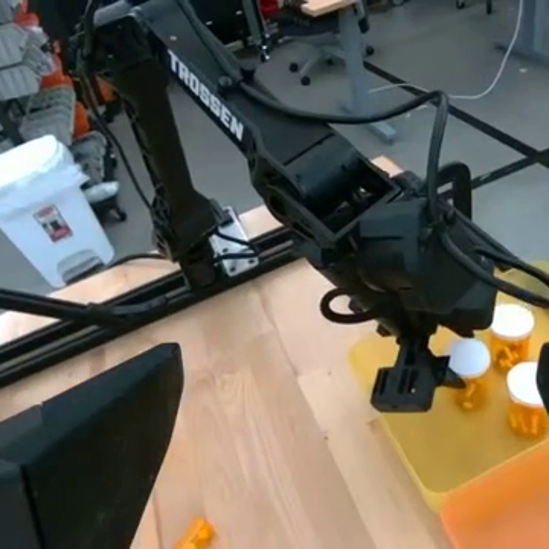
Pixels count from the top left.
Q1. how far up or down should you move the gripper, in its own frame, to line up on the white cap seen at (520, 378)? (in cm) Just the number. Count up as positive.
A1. -18.9

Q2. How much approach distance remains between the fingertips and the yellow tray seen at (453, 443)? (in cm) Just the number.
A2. 30.5

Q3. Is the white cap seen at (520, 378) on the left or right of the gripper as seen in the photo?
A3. right

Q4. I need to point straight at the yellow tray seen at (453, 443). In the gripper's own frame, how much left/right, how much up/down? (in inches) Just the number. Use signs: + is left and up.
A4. (-5.1, -10.7)

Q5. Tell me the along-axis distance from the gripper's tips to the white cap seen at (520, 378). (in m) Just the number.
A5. 0.292

